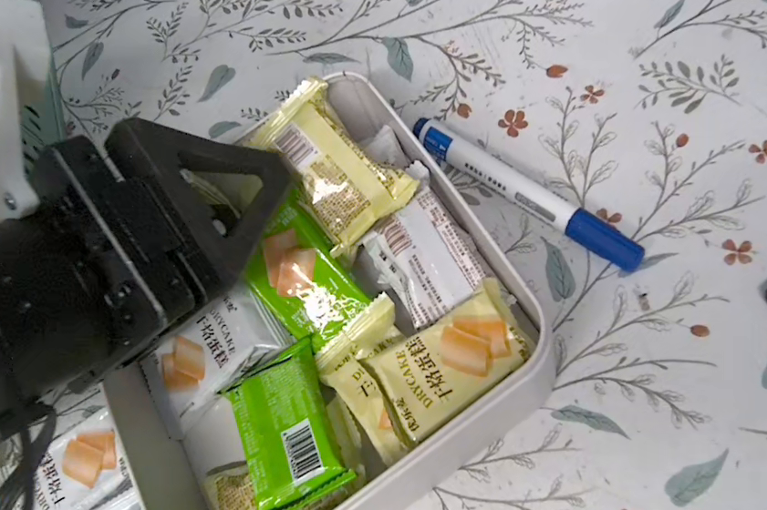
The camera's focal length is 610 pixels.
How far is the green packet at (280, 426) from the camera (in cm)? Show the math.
Real size ≈ 6.3 cm
Endpoints: (261, 370), (305, 497)
Size in pixels = √((305 − 261)² + (497 − 370)²) = 134 px
Depth = focal length × real size ÷ size in pixels = 610 × 6.3 ÷ 134 = 28.7 cm
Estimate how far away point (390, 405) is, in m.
0.270
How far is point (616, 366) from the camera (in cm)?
29.2
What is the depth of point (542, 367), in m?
0.249
